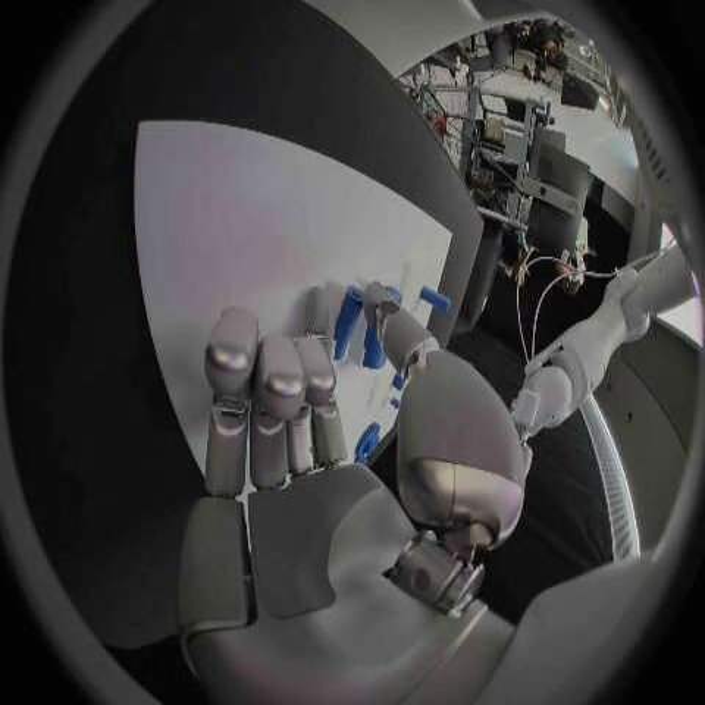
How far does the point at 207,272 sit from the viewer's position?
78 millimetres

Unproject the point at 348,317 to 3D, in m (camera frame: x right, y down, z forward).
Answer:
(0.001, -0.020, 0.149)

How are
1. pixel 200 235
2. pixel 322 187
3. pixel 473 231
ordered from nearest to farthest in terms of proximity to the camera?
pixel 200 235 → pixel 322 187 → pixel 473 231

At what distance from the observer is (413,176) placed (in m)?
0.160

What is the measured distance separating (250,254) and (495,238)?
152.3cm

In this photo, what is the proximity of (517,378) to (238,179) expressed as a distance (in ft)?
10.076

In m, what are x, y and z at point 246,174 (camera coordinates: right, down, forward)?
(-0.048, -0.068, 0.072)

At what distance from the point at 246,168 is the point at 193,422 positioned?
0.119 meters

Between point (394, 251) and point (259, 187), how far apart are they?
137 mm

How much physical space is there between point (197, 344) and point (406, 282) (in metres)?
0.209

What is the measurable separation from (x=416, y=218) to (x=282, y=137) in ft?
0.522

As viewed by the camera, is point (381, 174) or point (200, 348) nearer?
point (200, 348)

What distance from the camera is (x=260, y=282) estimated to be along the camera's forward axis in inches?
3.99

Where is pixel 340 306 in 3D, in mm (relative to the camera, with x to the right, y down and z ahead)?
(-6, -29, 155)

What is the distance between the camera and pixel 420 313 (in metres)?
0.301

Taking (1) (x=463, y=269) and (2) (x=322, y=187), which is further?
(1) (x=463, y=269)

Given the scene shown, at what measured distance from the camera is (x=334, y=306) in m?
0.151

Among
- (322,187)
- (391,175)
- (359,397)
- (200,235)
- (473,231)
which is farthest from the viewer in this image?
(473,231)

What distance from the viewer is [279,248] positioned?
3.99 inches

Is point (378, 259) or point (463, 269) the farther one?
point (463, 269)

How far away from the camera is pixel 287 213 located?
9.6cm

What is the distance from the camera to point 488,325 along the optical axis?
9.205 ft

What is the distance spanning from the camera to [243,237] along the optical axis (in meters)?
0.084
